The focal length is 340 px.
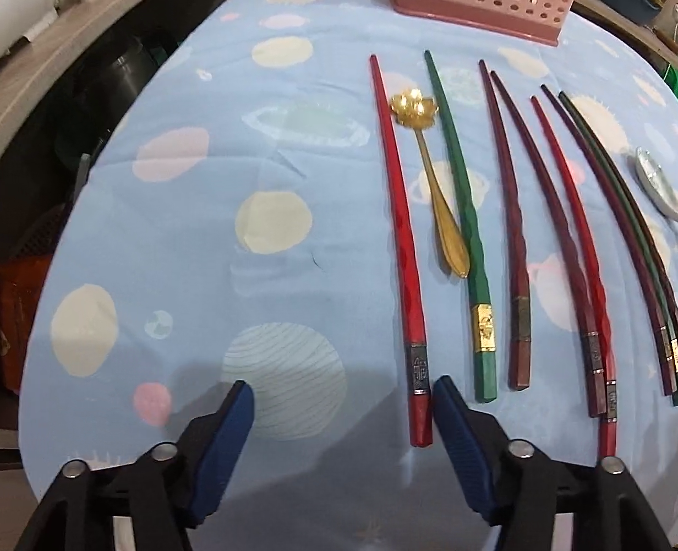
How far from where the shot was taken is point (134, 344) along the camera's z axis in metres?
0.127

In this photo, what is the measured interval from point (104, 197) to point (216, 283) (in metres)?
0.099

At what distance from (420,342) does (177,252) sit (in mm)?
114

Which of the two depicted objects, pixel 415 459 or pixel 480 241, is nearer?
pixel 415 459

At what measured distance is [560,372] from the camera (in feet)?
0.406

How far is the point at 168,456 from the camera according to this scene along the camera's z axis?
6.7 centimetres

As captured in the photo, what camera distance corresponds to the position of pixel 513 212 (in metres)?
0.152

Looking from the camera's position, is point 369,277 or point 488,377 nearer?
point 488,377

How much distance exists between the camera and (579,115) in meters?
0.191

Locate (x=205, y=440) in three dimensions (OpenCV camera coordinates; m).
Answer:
(-0.035, 0.043, 0.076)

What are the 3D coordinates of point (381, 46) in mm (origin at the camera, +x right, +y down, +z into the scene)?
(32, -176, 215)

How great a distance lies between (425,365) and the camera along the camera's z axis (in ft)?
0.408

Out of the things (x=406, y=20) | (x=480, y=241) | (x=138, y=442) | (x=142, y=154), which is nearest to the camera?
(x=138, y=442)

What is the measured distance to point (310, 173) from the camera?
0.529 ft

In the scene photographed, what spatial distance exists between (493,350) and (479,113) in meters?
0.149

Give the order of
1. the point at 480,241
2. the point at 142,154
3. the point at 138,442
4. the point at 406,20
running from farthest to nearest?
the point at 406,20
the point at 142,154
the point at 480,241
the point at 138,442

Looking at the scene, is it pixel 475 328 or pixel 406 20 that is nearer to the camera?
pixel 475 328

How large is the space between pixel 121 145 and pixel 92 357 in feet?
0.447

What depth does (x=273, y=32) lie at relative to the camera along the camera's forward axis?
0.225 m

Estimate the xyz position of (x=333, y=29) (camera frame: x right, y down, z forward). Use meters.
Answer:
(-0.005, -0.203, 0.226)

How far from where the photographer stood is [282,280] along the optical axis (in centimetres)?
13.9

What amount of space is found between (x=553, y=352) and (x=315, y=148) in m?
0.153
